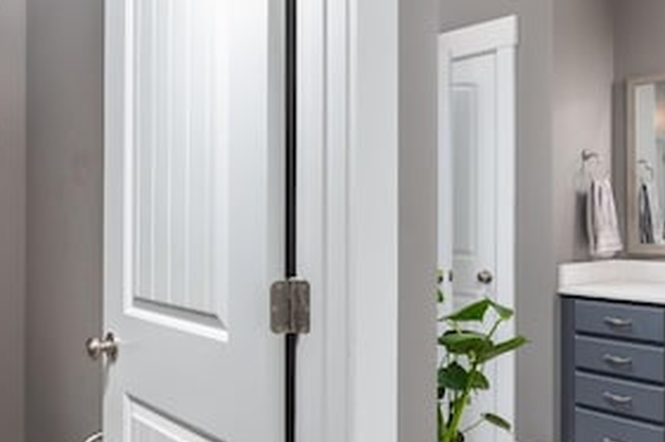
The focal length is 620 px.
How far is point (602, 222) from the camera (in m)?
3.02
